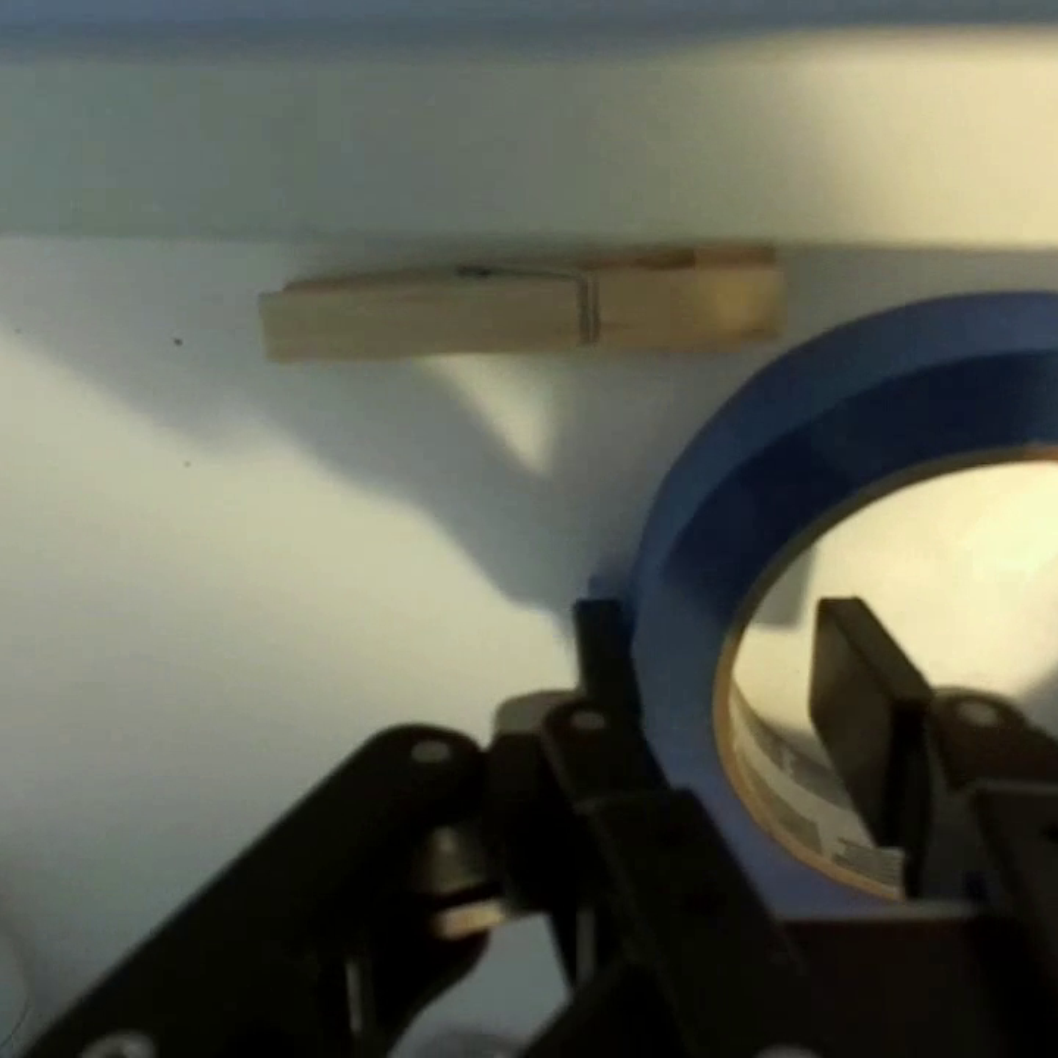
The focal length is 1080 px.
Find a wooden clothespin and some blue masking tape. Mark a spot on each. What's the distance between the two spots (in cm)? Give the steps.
Wooden clothespin: pixel (520, 306), depth ≈ 14.1 cm
Blue masking tape: pixel (999, 384), depth ≈ 12.8 cm
Difference in the image plane ≈ 5.8 cm
Depth difference = 14.1 − 12.8 = 1.3 cm
Distance = √(difference in the image plane² + depth difference²) = √(5.8² + 1.3²) = 5.9 cm
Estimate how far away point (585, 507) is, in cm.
17.1
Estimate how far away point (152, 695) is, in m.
0.199
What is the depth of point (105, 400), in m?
0.173
